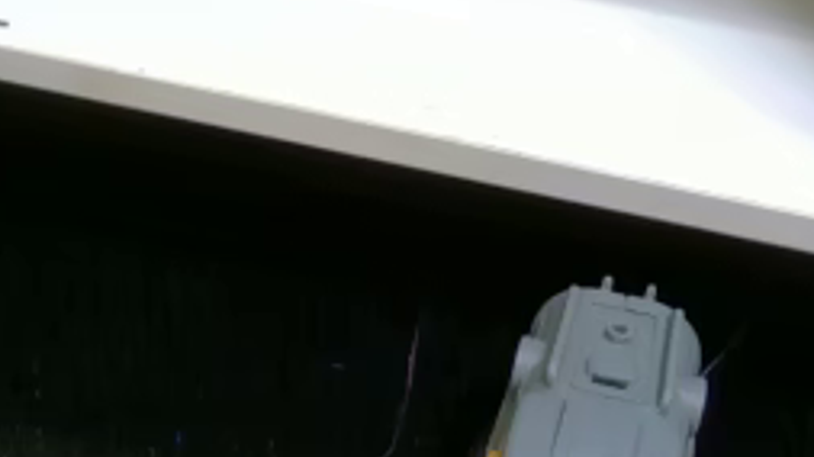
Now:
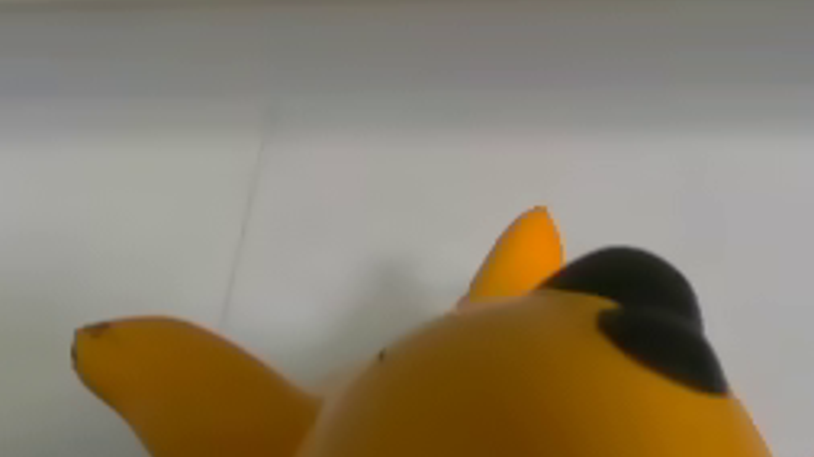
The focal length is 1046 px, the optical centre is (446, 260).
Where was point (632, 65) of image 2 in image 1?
out of view
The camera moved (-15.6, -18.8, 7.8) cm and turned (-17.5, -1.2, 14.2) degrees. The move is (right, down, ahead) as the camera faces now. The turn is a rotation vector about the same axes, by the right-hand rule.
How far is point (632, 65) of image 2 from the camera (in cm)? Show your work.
Same point in image 1: out of view, so can't triangulate
Depth by eye ≈ 29.4 cm
